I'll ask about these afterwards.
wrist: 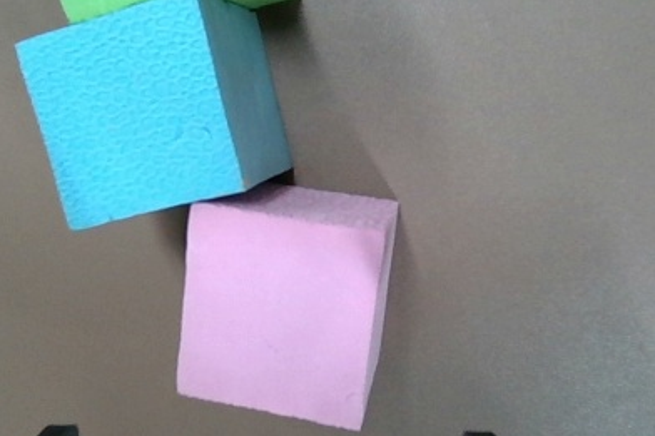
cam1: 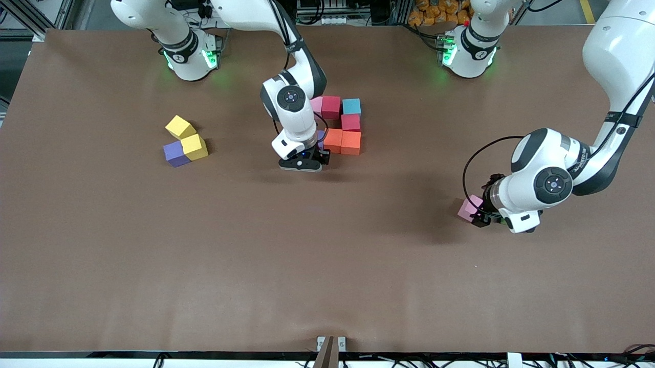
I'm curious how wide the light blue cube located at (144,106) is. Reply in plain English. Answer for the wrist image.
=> It's about 5.8 centimetres across.
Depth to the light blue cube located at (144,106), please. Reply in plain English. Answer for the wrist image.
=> Somewhere near 18.8 centimetres.
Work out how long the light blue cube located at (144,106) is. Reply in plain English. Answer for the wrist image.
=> 8.1 centimetres or so.
